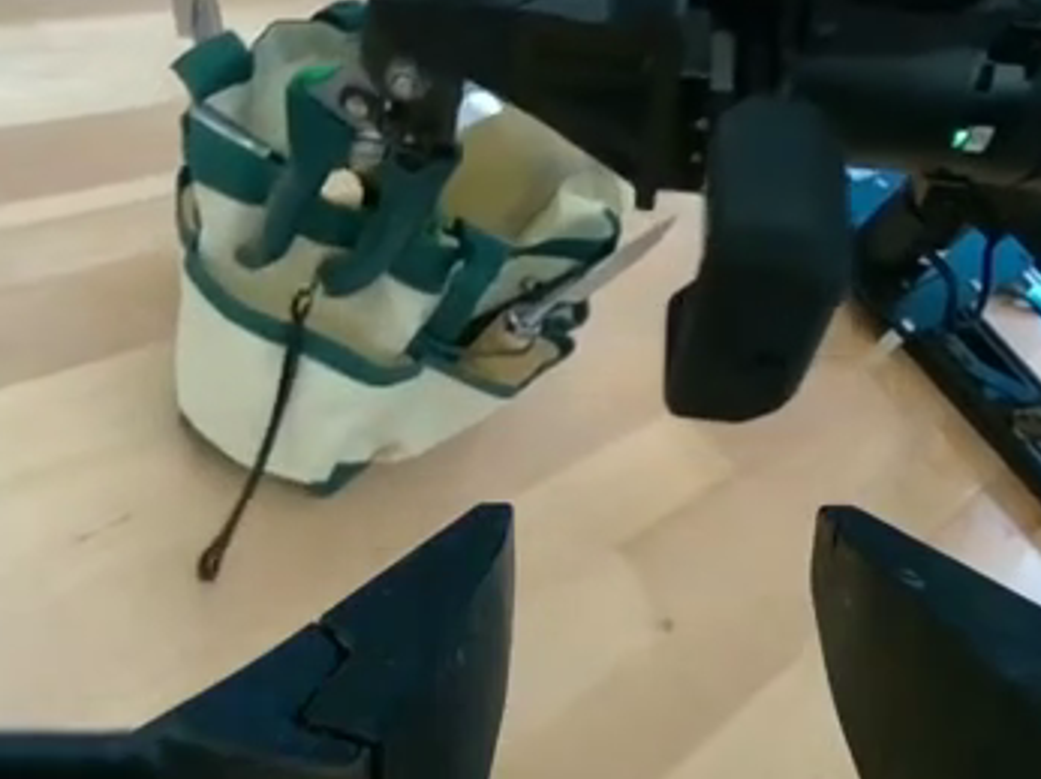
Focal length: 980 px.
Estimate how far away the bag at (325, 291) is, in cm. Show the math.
Physical size ≈ 13.2 cm
Edges: (182, 291), (552, 291)
Size in pixels = 552 - 182 = 370 px
Depth = focal length · physical size / size in pixels = 980 · 13.2 / 370 = 35.0 cm
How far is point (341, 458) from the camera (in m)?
0.404
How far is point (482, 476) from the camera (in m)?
0.468
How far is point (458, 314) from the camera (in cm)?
34.4
